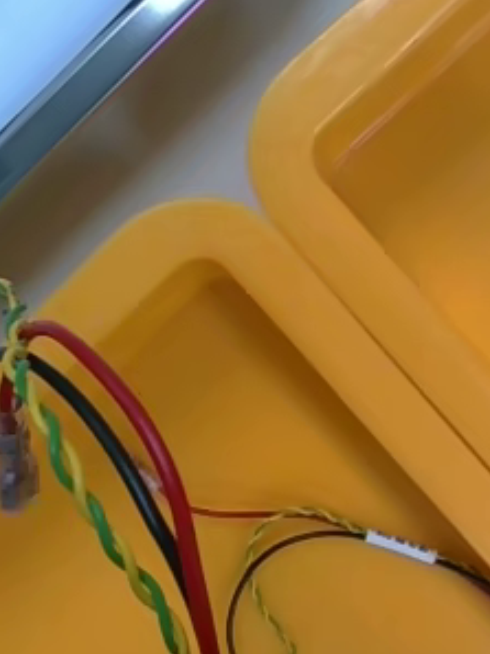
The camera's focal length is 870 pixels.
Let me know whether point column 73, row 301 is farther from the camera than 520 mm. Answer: no
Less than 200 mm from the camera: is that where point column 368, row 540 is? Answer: no
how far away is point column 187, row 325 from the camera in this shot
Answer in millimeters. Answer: Roughly 275 mm from the viewpoint.
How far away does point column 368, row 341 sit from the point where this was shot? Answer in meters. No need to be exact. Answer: Roughly 0.21 m from the viewpoint.
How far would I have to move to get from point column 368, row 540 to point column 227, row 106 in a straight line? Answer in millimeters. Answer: About 143 mm apart.
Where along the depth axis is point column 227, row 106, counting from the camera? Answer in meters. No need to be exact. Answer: It's 0.27 m away.
